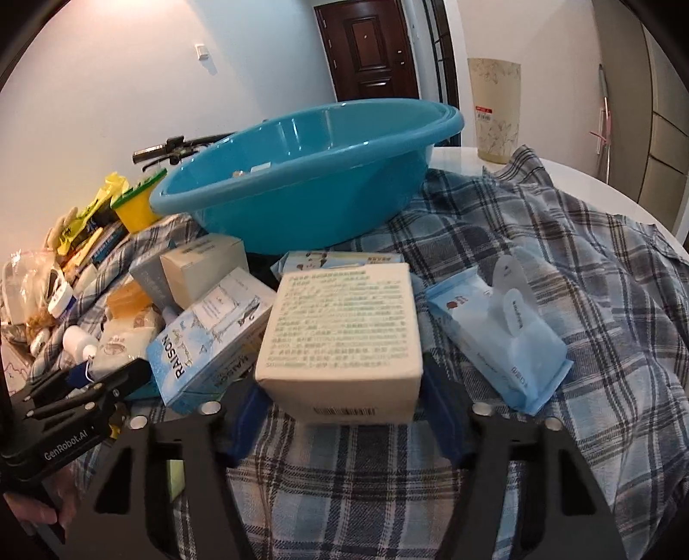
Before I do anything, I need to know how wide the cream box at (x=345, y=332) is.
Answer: Somewhere near 59 mm.
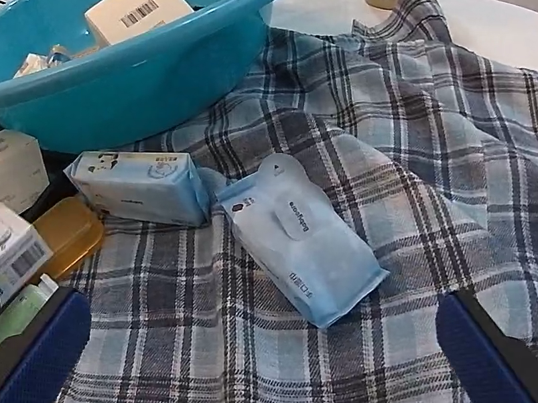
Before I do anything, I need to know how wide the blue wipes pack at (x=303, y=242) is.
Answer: Somewhere near 41 mm.
